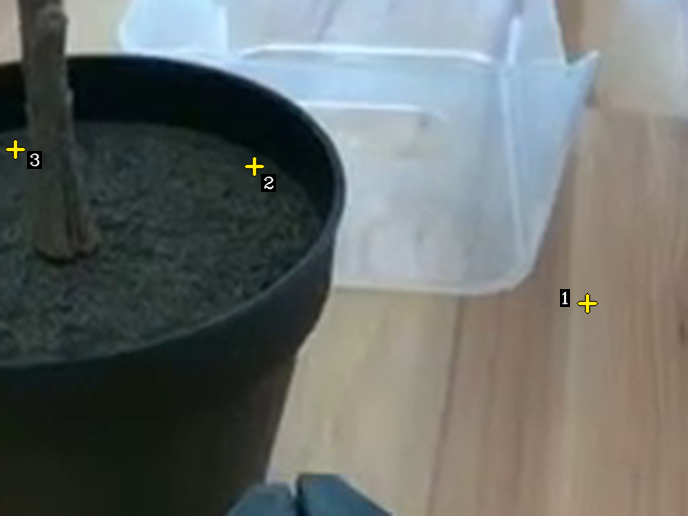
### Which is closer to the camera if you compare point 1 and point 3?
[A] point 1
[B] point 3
[B] point 3

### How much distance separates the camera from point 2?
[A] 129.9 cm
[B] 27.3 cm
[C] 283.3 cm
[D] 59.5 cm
[B] 27.3 cm

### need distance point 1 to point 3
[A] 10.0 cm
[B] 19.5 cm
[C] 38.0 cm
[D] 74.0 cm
[B] 19.5 cm

